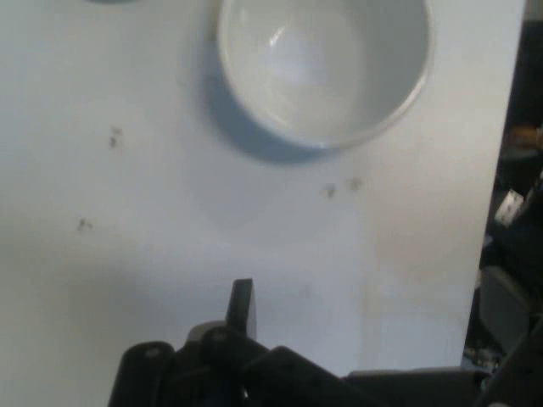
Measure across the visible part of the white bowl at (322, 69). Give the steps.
Actual size ≈ 14.3 cm
Edges: (223, 74), (427, 74)
Size in the image = 427 − 223 = 204 px
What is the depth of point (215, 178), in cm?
41.5
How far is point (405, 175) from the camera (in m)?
0.41
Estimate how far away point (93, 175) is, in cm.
41.6
